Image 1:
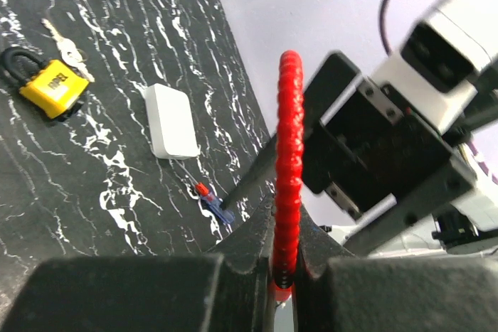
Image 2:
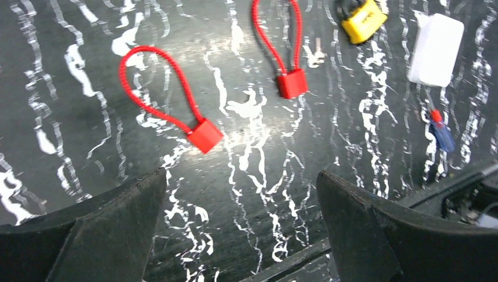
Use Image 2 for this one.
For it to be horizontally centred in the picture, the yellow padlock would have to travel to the left.
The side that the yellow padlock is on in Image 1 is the left.
